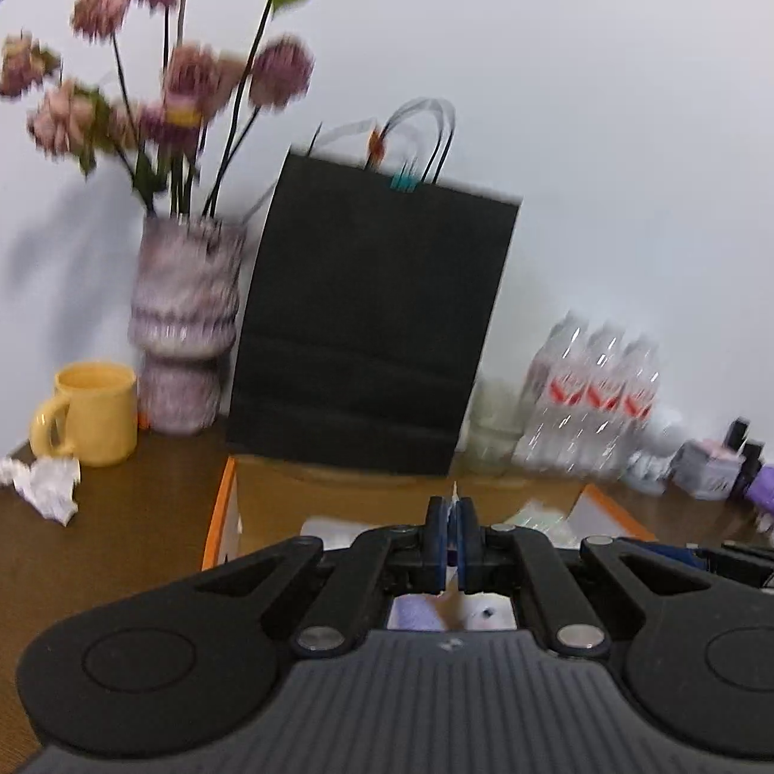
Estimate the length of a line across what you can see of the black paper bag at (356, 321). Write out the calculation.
True size ≈ 24.9 cm
Edge pixels: (248, 296), (481, 351)
Size in pixels = √((481 − 248)² + (351 − 296)²) = 239 px
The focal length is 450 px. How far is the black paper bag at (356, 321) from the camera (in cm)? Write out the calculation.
Depth = focal length × true size / size in pixels = 450 × 24.9 / 239 = 46.9 cm
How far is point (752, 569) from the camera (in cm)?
17.1
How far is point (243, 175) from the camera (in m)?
0.458
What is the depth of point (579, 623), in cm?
6.2
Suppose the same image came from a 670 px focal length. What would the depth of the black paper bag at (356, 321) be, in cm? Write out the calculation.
Depth = focal length × true size / size in pixels = 670 × 24.9 / 239 = 69.8 cm
